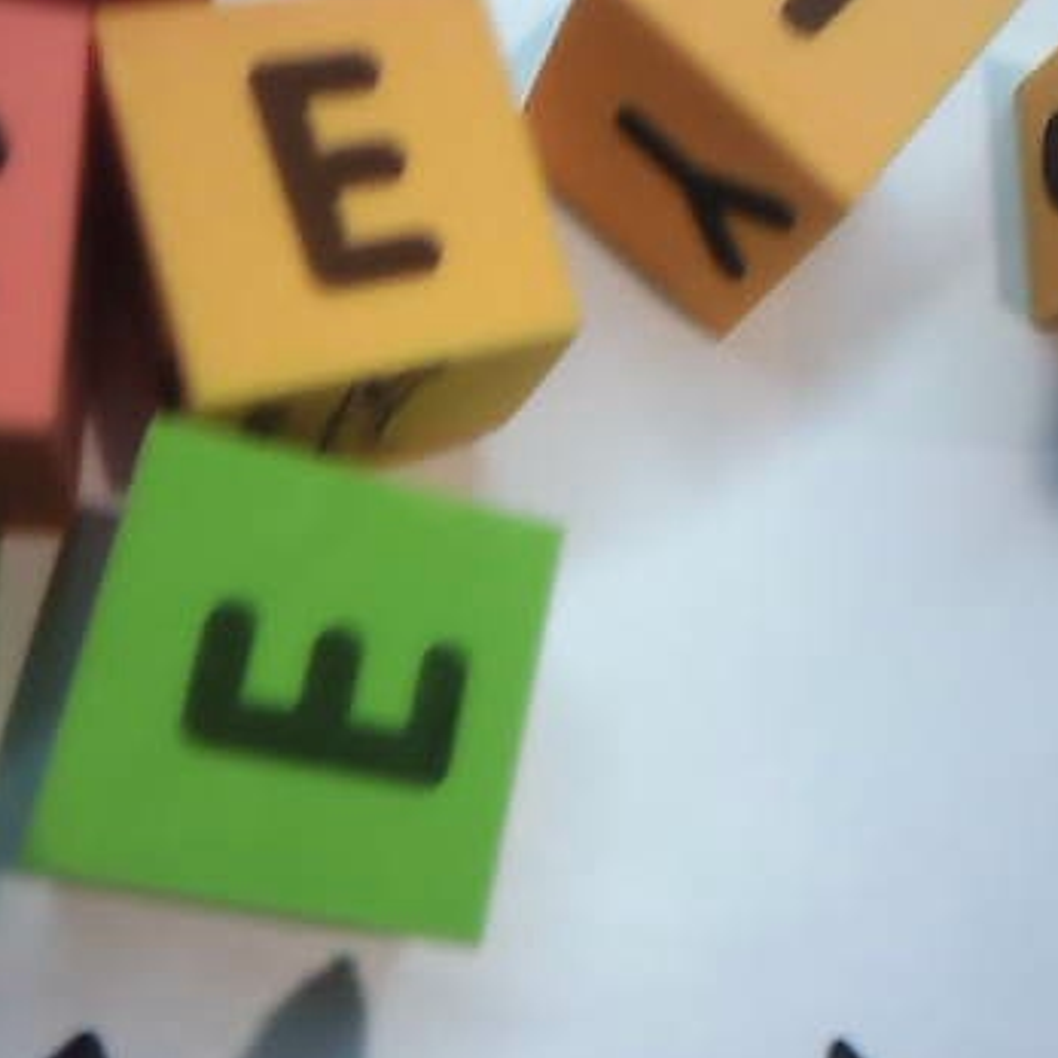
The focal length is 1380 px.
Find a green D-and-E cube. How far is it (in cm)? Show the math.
Pixel: (288, 739)
Edge pixels: (252, 907), (338, 468)
Size in pixels = sqrt((338 - 252)^2 + (907 - 468)^2) = 447 px
True size: about 5.1 cm
Distance from the camera = focal length * true size / size in pixels = 1380 * 5.1 / 447 = 15.7 cm
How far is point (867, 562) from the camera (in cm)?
23.9
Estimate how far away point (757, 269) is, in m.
0.22
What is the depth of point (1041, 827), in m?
0.24
